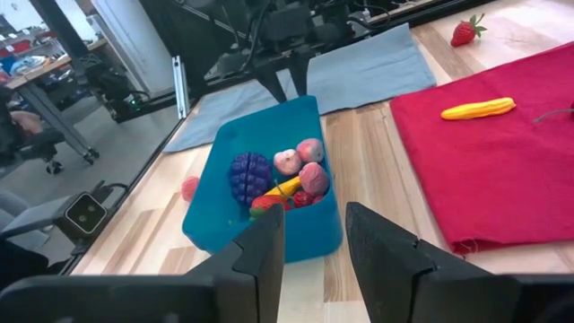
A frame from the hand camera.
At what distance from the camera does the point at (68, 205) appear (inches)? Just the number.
14.5

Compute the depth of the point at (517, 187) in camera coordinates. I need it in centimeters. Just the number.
22.5

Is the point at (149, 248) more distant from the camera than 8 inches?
yes

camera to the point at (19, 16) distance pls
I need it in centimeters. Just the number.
342.1

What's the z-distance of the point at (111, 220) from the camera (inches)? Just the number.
16.4

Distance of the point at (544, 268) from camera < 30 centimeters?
yes

